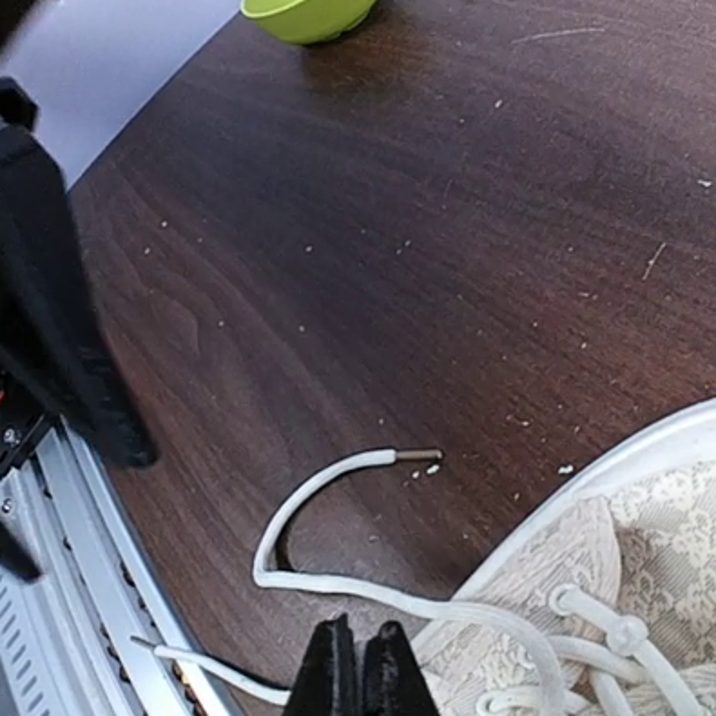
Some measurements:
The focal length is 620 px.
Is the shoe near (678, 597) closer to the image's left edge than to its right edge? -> no
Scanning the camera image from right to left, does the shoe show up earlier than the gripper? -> yes
